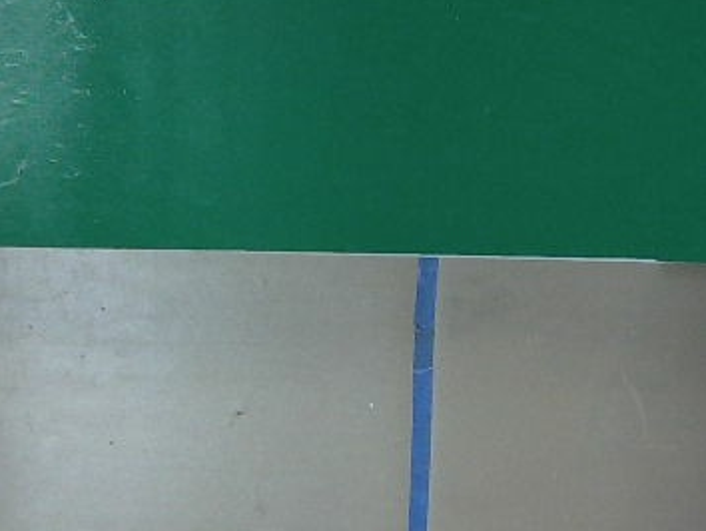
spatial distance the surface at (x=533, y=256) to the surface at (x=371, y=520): 187 mm
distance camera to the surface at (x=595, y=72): 369 mm
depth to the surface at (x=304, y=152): 385 mm
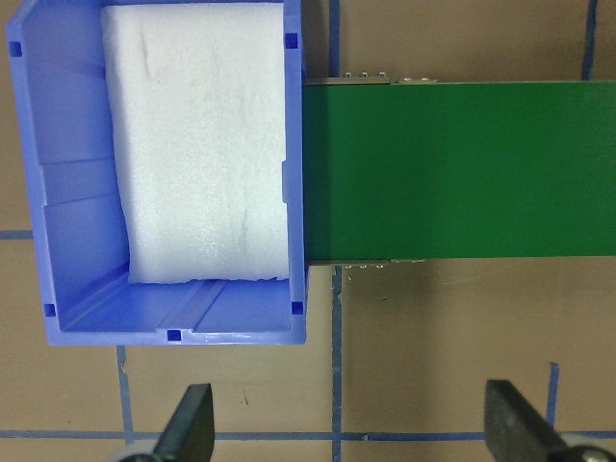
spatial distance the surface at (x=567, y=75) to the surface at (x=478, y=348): 293 mm
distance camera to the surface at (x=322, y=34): 430 mm
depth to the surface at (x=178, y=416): 124 mm
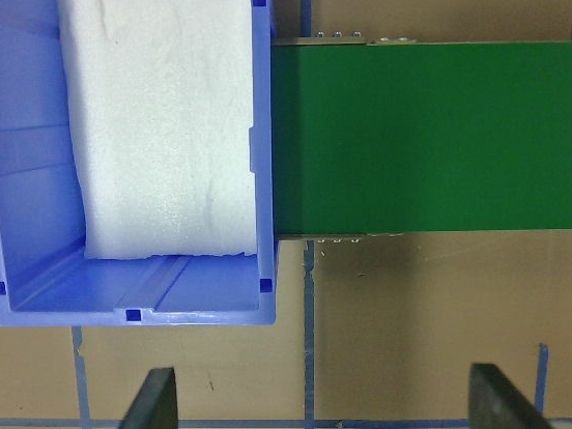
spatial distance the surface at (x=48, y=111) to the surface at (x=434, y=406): 470 mm
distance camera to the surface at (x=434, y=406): 512 mm
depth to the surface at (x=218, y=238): 438 mm
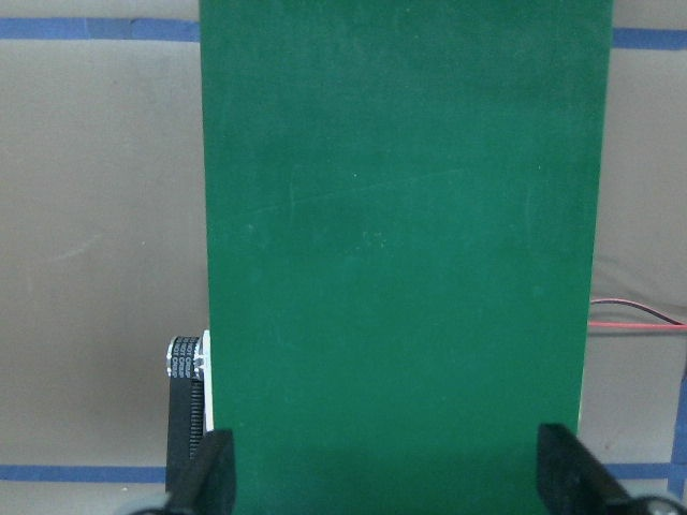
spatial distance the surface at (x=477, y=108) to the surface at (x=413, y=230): 51 mm
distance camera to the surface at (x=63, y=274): 264 mm
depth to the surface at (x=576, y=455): 123 mm
